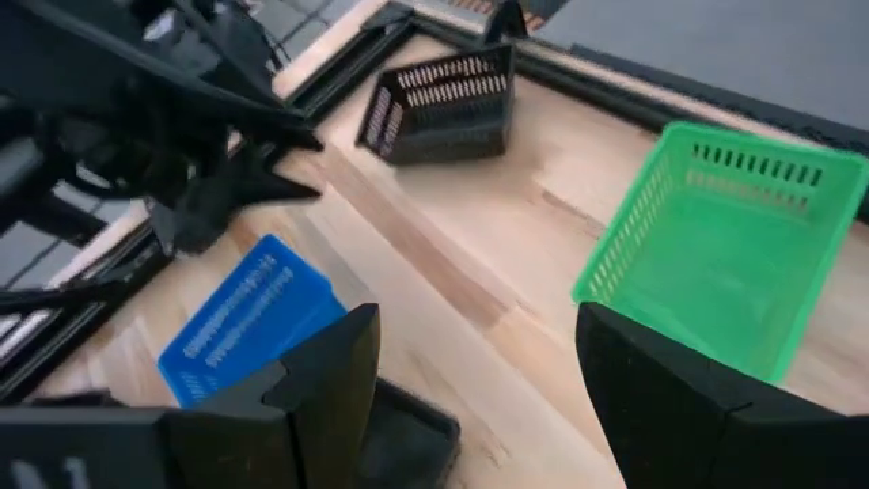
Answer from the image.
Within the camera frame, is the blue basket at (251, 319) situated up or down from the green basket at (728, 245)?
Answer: Down
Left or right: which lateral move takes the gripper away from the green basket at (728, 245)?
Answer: Left
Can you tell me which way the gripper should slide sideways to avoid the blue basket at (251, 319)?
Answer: Right
